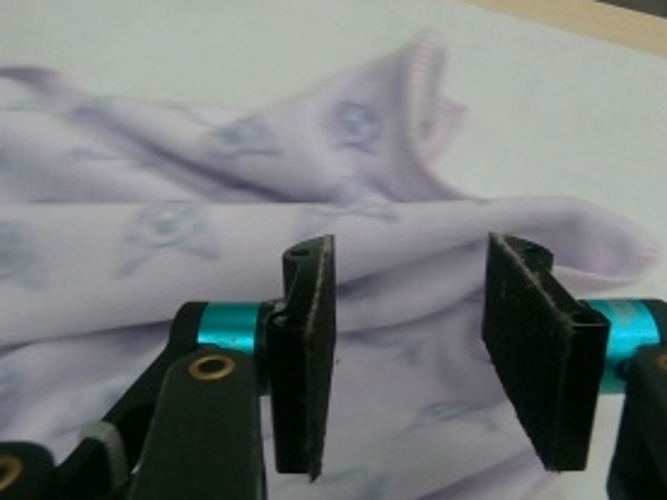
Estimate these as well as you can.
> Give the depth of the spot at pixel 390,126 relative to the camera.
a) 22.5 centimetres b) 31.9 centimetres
a)
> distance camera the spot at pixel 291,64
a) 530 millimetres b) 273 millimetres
b)
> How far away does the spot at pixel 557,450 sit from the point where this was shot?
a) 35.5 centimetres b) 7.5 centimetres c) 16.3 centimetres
b)
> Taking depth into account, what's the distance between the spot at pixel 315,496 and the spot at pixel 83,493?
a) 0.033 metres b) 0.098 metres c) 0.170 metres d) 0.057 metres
b)
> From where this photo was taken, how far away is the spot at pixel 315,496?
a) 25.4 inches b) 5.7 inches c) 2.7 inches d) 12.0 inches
b)
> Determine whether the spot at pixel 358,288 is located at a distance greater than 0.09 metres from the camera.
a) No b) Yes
b)
